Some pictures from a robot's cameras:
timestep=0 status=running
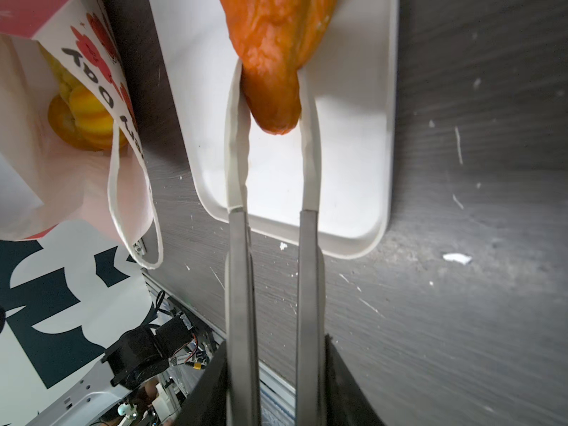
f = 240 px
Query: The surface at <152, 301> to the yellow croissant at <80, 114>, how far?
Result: about 0.620 m
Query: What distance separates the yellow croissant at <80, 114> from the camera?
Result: about 0.298 m
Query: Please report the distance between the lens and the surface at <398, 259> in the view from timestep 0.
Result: about 0.157 m
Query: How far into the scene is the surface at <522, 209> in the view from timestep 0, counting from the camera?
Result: about 0.110 m
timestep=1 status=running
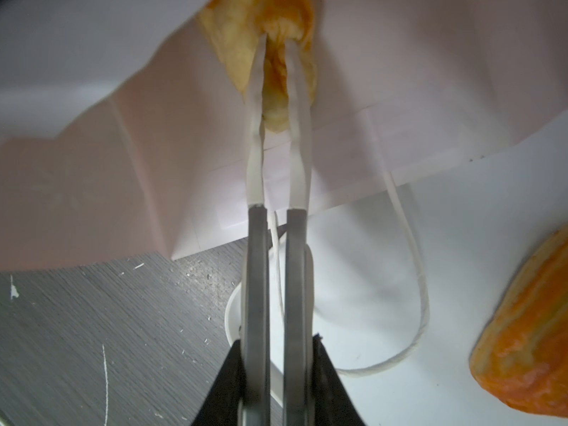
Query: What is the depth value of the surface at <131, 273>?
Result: about 0.192 m
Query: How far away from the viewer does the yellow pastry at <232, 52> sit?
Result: about 0.120 m
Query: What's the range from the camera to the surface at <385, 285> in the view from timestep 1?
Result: about 0.163 m
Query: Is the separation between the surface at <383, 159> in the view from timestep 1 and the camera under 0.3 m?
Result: yep
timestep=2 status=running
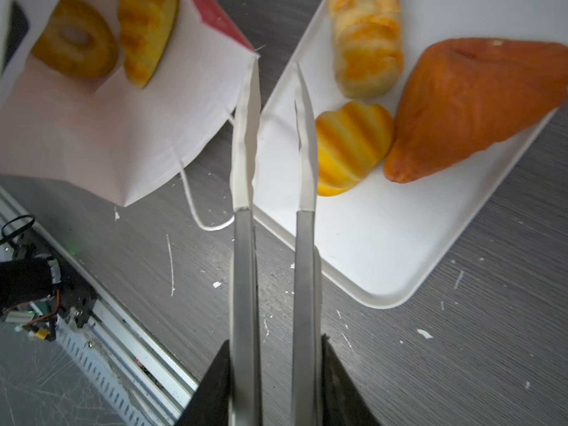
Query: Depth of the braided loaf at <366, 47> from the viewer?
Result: about 0.201 m
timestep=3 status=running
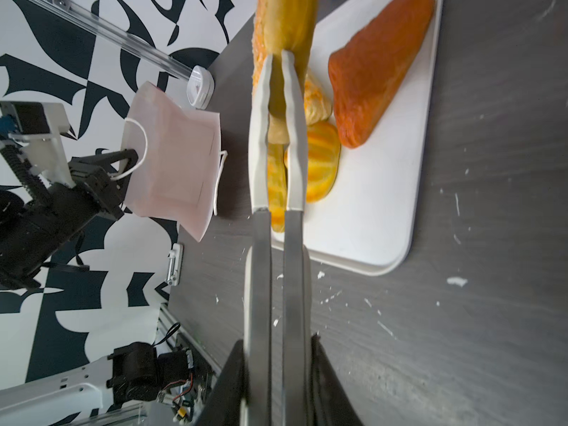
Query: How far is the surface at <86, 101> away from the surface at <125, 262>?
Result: about 0.445 m
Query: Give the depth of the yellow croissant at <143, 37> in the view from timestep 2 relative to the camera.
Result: about 0.264 m
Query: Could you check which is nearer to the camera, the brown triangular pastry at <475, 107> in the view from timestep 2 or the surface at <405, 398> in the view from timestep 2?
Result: the brown triangular pastry at <475, 107> in the view from timestep 2
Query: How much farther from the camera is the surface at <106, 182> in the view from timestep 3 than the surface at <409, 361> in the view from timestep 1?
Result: 0.134 m
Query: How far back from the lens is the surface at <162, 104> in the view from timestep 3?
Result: about 0.367 m
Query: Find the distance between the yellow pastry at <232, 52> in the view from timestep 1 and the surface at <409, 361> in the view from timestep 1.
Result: about 0.209 m
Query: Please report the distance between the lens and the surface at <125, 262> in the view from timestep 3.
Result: about 0.708 m
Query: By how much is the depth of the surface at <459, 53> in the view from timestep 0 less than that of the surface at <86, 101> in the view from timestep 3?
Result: 0.547 m
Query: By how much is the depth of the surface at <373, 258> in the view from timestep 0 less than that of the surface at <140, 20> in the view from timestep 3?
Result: 0.481 m
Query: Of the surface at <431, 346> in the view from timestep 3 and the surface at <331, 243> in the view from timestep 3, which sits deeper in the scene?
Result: the surface at <331, 243> in the view from timestep 3
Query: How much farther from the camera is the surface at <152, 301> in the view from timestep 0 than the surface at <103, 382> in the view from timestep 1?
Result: 0.554 m
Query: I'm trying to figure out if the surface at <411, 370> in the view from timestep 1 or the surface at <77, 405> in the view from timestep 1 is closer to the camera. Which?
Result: the surface at <411, 370> in the view from timestep 1
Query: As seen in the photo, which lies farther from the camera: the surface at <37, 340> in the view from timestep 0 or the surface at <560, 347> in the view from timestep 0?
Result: the surface at <37, 340> in the view from timestep 0
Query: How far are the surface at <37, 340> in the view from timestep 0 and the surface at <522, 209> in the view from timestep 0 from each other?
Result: about 0.905 m
